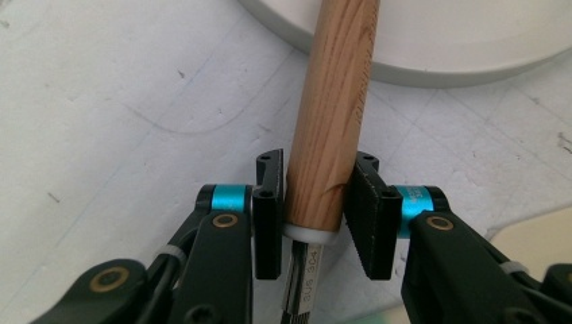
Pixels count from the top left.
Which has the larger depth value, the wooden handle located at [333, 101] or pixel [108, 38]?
pixel [108, 38]
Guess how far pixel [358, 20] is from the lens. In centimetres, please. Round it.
~8 centimetres
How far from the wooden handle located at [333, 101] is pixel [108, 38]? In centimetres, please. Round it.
~10 centimetres
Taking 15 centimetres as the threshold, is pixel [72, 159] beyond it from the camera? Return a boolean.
false
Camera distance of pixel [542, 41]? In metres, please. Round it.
~0.11 metres
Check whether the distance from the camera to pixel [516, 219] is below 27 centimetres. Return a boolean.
true
